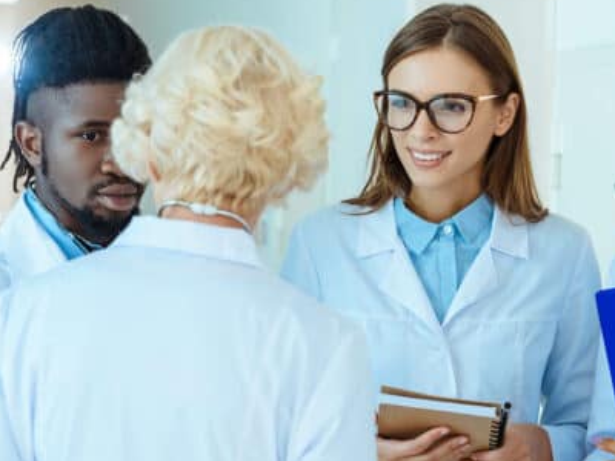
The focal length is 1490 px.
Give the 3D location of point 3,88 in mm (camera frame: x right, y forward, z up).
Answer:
(-3839, 18942, 1796)

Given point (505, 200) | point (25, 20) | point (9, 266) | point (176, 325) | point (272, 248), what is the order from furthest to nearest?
point (25, 20)
point (272, 248)
point (505, 200)
point (9, 266)
point (176, 325)

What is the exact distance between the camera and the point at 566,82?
13.5 ft

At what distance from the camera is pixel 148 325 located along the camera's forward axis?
1505 mm

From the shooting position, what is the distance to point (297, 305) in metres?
1.53

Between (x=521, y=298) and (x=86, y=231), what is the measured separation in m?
0.66

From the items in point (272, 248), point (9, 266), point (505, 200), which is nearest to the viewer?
point (9, 266)

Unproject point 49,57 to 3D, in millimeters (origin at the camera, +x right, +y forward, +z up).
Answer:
(-345, 2006, 232)

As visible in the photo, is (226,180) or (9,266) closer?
(226,180)

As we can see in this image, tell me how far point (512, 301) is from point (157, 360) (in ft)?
2.78

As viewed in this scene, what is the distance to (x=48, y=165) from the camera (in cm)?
200

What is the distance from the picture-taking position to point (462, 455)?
205cm

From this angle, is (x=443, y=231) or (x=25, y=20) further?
(x=25, y=20)

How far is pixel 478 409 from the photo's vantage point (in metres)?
2.02

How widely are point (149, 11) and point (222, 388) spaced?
7.90m

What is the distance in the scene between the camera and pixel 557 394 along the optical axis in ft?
7.43

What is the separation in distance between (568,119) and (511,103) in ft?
6.06

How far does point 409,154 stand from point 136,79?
64cm

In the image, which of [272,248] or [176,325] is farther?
[272,248]

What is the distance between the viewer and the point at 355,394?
1532mm

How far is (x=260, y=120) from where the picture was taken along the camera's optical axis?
1.54m

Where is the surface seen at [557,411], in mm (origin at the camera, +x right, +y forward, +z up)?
(385, 2276, -278)

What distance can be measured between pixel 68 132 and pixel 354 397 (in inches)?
25.7
